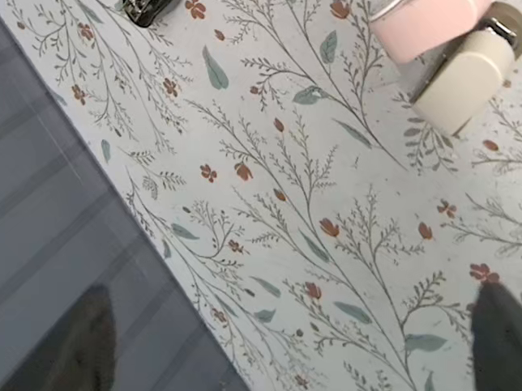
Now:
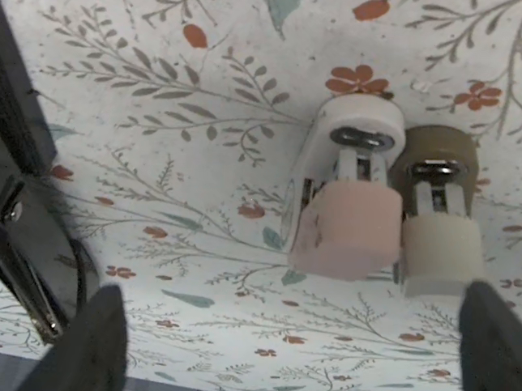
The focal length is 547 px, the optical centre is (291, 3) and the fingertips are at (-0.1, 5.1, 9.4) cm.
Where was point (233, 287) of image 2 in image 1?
[255, 79]
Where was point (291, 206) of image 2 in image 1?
[369, 21]
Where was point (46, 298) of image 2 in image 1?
out of view
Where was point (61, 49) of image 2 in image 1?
out of view
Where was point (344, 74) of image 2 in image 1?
out of view
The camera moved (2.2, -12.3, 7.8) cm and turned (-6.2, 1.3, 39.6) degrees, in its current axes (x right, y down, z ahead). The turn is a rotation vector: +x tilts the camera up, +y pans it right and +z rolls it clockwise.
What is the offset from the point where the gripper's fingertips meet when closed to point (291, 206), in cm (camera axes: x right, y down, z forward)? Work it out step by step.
In image 1: (369, 21)
Lens distortion: small
Without the rotation = (369, 21) rotated by (6.2, -1.3, -39.6) degrees = (332, -84)
Parallax in y = -84 − 206 = -290 px
Pixels from centre = -84 − 3 = -87 px
Depth = (focal length × move down − pixels from centre × move ahead) ÷ parallax = (547 × (-12.3) − (-87) × 7.8) ÷ (-290) = (-6728.1 − (-678.6)) ÷ (-290) = -6049.5 ÷ (-290) = 20.9 cm
Right of the camera ≈ 0.0 cm
Down from the camera ≈ 7.3 cm
From the fingertips = (right, down, depth) − fingertips = (0.0, 7.3, 20.9) − (-0.1, 5.1, 9.4) = (0.1, 2.2, 11.5) cm
Between the fingers? no
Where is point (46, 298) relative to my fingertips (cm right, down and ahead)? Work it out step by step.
In image 1: out of view, so can't triangulate
Depth by eye ≈ 23.6 cm
Right of the camera ≈ -10.6 cm
Down from the camera ≈ 11.9 cm
From the fingertips = (right, down, depth) − fingertips = (-10.6, 11.9, 23.6) − (-0.1, 5.1, 9.4) = (-10.5, 6.8, 14.2) cm
Between the fingers? no
